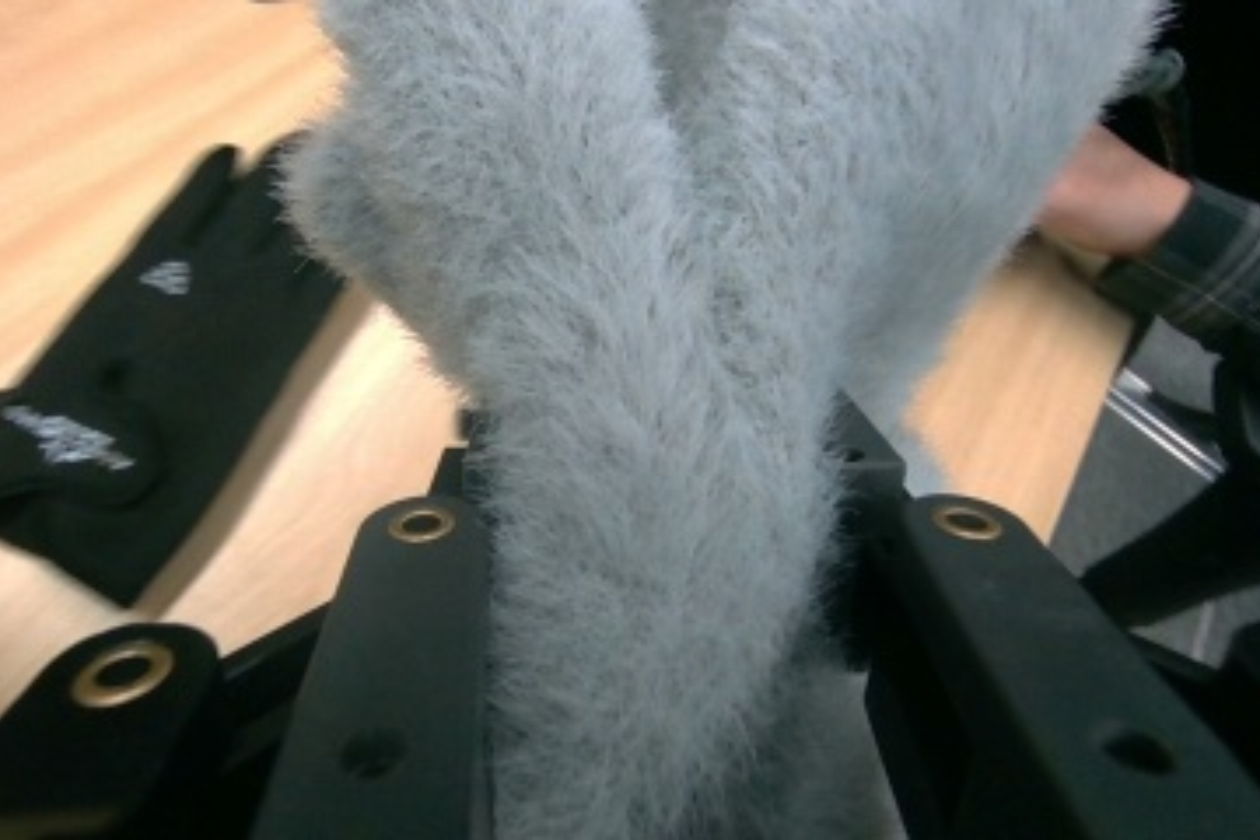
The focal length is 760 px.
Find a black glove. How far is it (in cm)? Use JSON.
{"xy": [96, 463], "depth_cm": 28.0}
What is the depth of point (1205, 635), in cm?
124.9
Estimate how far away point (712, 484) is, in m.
0.08
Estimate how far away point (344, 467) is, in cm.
31.6
